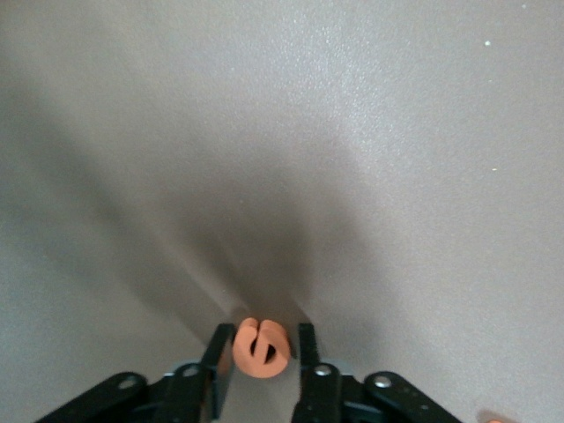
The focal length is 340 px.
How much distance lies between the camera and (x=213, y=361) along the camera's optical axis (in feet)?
0.42

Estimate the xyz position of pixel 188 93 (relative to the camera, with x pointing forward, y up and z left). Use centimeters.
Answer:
(13.5, 4.8, 3.8)

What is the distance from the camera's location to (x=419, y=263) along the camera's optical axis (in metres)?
0.15

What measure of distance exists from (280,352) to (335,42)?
0.418ft

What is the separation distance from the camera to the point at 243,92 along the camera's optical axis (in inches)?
5.28

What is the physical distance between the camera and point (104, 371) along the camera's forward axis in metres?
0.16

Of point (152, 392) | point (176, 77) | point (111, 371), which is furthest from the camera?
point (111, 371)

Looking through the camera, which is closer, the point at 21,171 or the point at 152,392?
the point at 152,392

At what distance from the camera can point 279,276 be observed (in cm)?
14.9

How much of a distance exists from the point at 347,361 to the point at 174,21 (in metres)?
0.16

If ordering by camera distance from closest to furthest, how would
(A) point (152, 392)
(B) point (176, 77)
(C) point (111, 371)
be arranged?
(A) point (152, 392) < (B) point (176, 77) < (C) point (111, 371)

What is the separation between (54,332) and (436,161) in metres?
0.19

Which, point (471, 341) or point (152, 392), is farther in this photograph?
point (471, 341)

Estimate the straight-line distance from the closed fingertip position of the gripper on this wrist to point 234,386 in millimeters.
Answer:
23

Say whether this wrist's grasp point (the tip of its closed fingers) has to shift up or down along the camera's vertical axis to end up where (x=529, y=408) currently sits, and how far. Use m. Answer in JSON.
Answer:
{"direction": "down", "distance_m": 0.028}

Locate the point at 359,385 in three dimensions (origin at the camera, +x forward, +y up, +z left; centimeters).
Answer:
(11.6, -5.8, -2.6)

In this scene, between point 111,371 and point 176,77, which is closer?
point 176,77

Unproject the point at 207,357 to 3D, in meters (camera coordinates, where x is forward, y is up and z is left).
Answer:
(0.130, -0.054, 0.029)

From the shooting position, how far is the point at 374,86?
13.2 cm

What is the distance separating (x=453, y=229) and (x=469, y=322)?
0.143 feet

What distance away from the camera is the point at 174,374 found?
0.12 meters

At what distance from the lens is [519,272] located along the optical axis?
145mm

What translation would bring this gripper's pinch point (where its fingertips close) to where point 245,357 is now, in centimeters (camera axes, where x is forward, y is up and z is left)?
(-1.9, 0.2, 0.6)

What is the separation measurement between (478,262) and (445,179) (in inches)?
1.55

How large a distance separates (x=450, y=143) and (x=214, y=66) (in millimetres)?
98

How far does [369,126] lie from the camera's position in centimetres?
13.5

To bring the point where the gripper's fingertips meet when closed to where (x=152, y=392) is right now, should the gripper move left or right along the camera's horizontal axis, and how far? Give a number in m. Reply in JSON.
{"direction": "left", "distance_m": 0.034}
